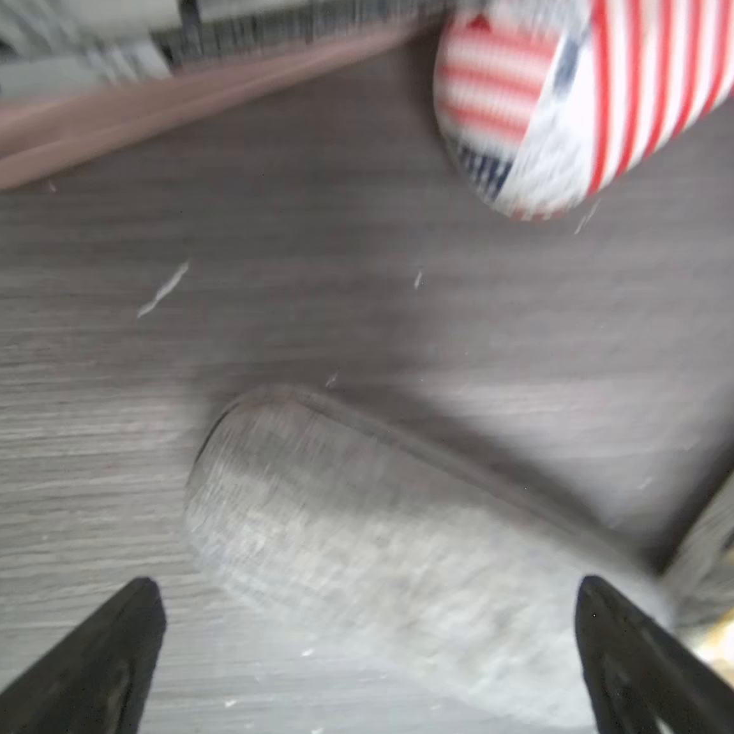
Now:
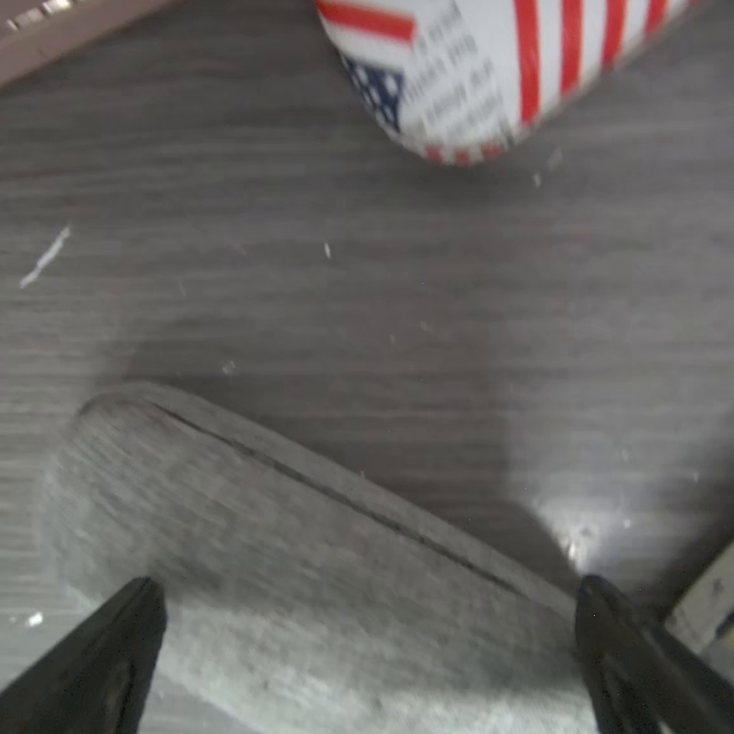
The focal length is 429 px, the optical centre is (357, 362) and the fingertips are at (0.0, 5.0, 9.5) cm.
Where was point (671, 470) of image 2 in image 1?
[671, 442]
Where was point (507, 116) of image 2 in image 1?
[578, 190]
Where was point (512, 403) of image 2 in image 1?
[559, 398]
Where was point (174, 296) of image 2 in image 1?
[283, 322]
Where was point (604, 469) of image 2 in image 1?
[624, 445]
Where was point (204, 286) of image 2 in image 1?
[311, 313]
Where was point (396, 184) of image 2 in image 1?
[473, 230]
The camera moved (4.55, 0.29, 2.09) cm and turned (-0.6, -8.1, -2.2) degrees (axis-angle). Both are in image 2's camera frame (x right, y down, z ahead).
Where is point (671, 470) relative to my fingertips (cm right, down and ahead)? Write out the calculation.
Same point in image 1: (671, 442)
Lens distortion: small
With the camera's turn undone = (671, 442) rotated by (0.6, 8.1, 2.2) degrees = (771, 462)
Parallax in x = 771 - 671 = 100 px
Pixels from centre = 771 - 357 = 414 px
Depth = (focal length · move right - pixels from centre · move ahead) / parallax = (429 · 4.55 - 414 · 2.09) / 100 = (1951.95 - 865.26) / 100 = 1086.69 / 100 = 10.9 cm
Right of the camera = (x - centre x) · depth / focal length = (671 - 357) · 10.9 / 429 = 8.0 cm
Down from the camera = (y - centre y) · depth / focal length = (470 - 362) · 10.9 / 429 = 2.7 cm
Offset = (right, down, depth) - fingertips = (8.0, 2.7, 10.9) - (0.0, 5.0, 9.5) = (8.0, -2.3, 1.4) cm
Between the fingers? no
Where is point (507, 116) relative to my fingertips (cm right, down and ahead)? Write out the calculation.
Same point in image 1: (578, 190)
Lens distortion: small
With the camera's turn undone = (578, 190) rotated by (0.6, 8.1, 2.2) degrees = (670, 179)
Parallax in x = 670 - 507 = 163 px
Pixels from centre = 670 - 357 = 313 px
Depth = (focal length · move right - pixels from centre · move ahead) / parallax = (429 · 4.55 - 313 · 2.09) / 163 = (1951.95 - 654.17) / 163 = 1297.78 / 163 = 8.0 cm
Right of the camera ≈ 2.8 cm
Down from the camera ≈ -4.3 cm
Offset = (right, down, depth) - fingertips = (2.8, -4.3, 8.0) - (0.0, 5.0, 9.5) = (2.8, -9.3, -1.5) cm
Between the fingers? no
